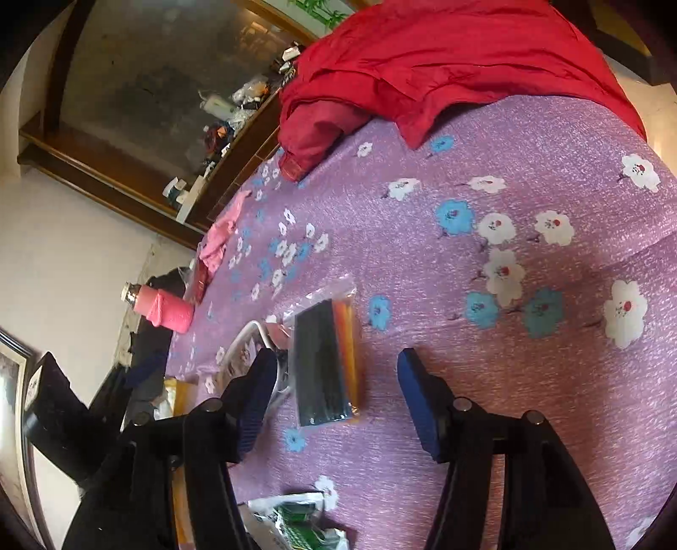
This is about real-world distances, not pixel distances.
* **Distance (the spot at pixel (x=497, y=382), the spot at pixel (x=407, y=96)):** 233 millimetres
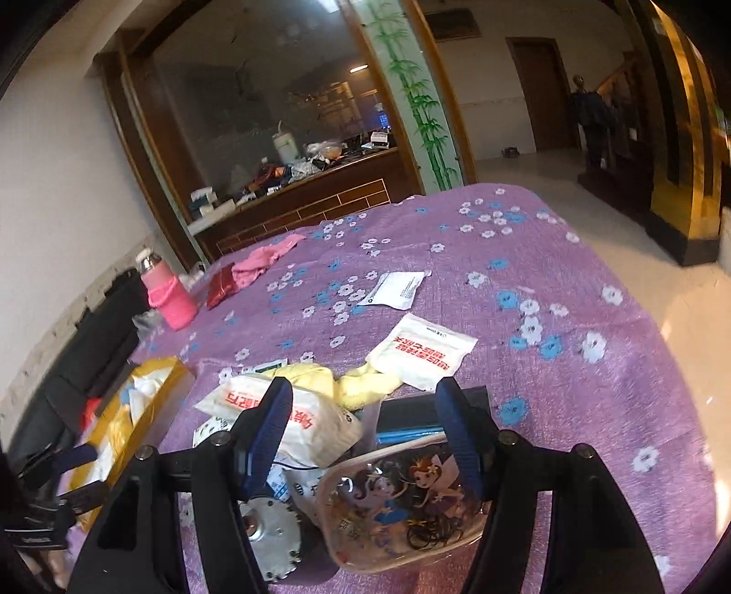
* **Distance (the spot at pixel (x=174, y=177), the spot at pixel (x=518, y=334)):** 1743 millimetres
